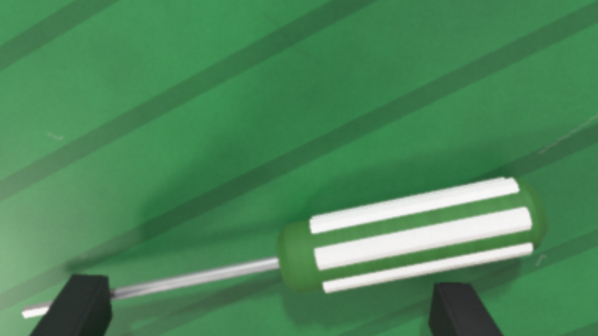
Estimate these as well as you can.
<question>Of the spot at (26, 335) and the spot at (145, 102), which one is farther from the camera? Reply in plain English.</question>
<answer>The spot at (26, 335).</answer>
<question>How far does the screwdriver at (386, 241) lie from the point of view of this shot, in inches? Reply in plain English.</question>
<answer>It's about 5.1 in away.</answer>
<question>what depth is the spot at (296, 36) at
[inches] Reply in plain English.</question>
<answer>Roughly 5.1 in.</answer>
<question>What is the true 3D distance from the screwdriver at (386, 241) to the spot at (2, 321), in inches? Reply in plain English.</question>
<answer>My estimate is 4.7 in.</answer>
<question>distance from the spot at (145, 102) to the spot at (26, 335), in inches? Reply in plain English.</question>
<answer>Somewhere around 3.4 in.</answer>
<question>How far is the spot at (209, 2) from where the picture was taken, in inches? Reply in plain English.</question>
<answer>Approximately 5.0 in.</answer>
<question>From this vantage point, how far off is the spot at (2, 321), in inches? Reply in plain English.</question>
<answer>Roughly 6.4 in from the viewpoint.</answer>
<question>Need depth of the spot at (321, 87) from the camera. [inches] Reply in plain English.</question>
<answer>It's 5.3 in away.</answer>
